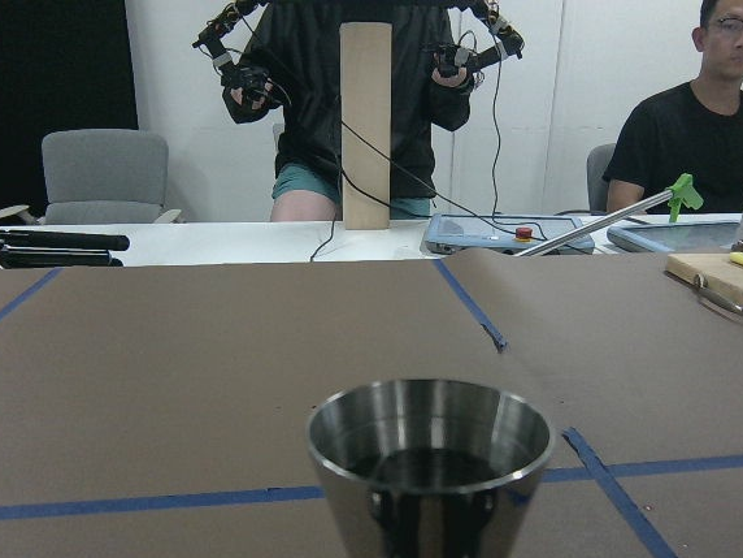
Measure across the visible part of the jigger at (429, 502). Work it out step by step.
Actual size: about 5.3 cm
Edges: (327, 502), (529, 502)
Size in the image = 529 - 327 = 202 px
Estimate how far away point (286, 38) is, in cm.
153.2
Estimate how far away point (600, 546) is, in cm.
26.1
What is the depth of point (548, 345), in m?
0.460
